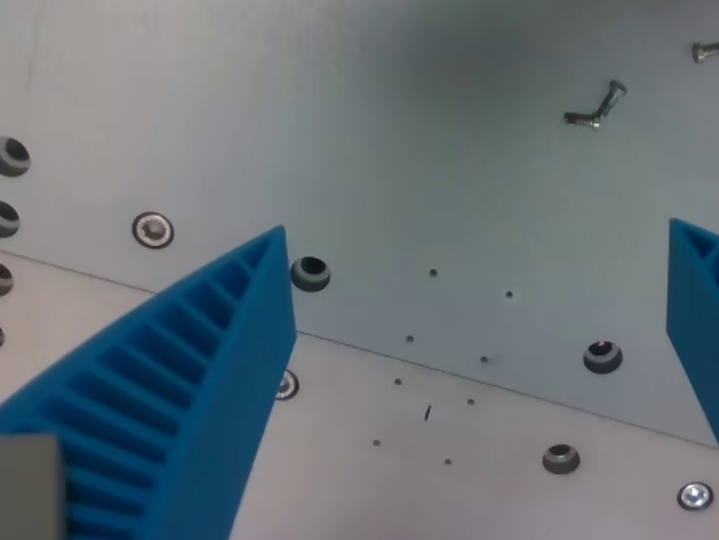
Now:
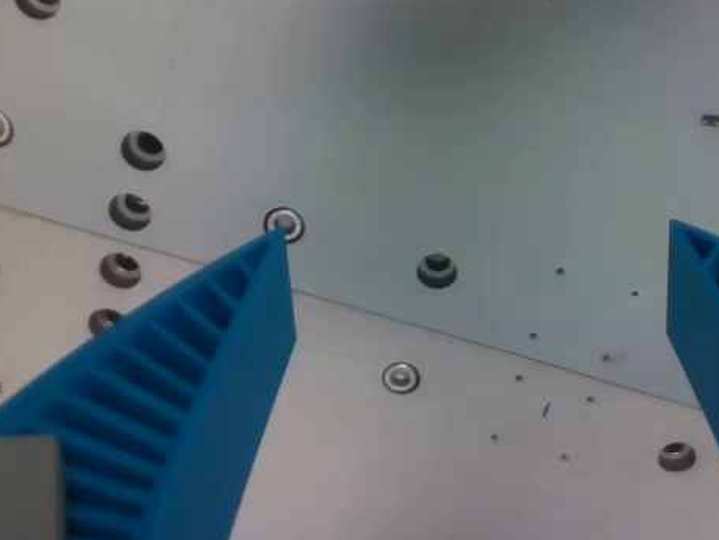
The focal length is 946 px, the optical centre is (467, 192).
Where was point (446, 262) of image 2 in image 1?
[320, 265]
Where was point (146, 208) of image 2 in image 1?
[16, 216]
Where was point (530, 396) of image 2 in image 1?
[410, 400]
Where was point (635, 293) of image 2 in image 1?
[509, 294]
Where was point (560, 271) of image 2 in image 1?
[433, 272]
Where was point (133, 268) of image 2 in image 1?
[6, 276]
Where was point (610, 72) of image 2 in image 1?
[470, 72]
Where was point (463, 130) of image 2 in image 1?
[328, 131]
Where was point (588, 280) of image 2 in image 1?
[463, 281]
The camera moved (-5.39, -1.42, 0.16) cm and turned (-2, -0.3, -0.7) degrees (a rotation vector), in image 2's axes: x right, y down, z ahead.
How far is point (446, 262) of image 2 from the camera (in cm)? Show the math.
Match in image 1: (320, 265)
Lens distortion: small
Without the rotation = (320, 265) rotated by (2, 0.3, 0.7) degrees = (325, 230)
Shift in x = 325 - 446 = -121 px
Pixels from centre = 325 - 467 = -142 px
Depth = (focal length * move right - pixels from centre * move ahead) / shift = (946 * (-5.39) - (-142) * 0.16) / (-121) = (-5098.94 - (-22.72)) / (-121) = -5076.22 / (-121) = 42.0 cm
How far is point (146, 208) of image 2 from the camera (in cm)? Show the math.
Match in image 1: (16, 216)
Lens distortion: small
Without the rotation = (16, 216) rotated by (2, 0.3, 0.7) degrees = (22, 177)
Shift in x = 22 - 146 = -124 px
Pixels from centre = 22 - 467 = -445 px
Depth = (focal length * move right - pixels from centre * move ahead) / shift = (946 * (-5.39) - (-445) * 0.16) / (-124) = (-5098.94 - (-71.2)) / (-124) = -5027.74 / (-124) = 40.5 cm
